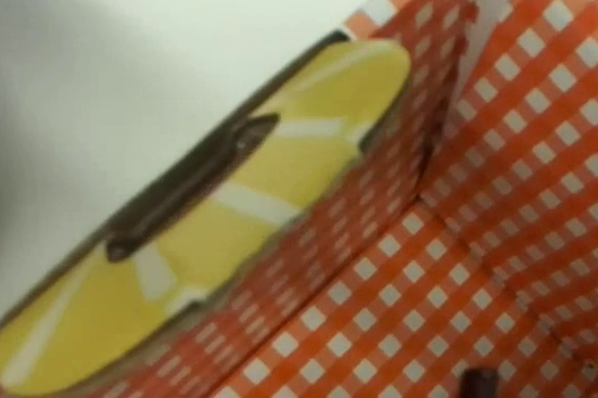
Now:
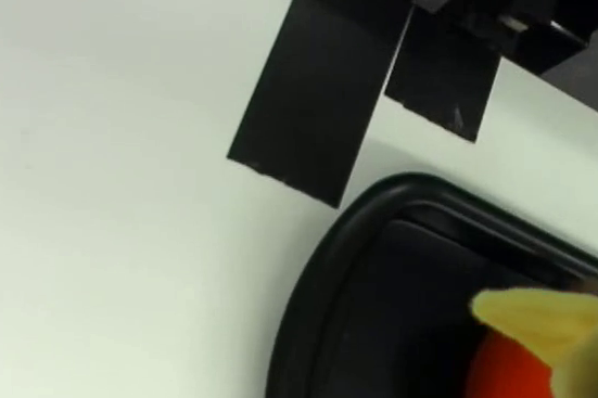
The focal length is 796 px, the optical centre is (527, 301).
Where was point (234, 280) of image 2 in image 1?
out of view
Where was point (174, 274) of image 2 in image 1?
out of view
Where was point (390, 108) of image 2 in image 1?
out of view
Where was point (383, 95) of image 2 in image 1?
out of view
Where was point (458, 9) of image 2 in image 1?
out of view
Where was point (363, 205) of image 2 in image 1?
out of view
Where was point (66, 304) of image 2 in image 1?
out of view
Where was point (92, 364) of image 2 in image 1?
out of view
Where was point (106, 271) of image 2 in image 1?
out of view
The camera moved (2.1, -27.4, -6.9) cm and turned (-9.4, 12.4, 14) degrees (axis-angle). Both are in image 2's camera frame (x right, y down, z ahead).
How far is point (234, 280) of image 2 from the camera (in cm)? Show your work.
Same point in image 1: out of view, so can't triangulate
Depth ≈ 31.8 cm
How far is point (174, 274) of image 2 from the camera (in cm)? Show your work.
Same point in image 1: out of view, so can't triangulate
Depth ≈ 30.7 cm
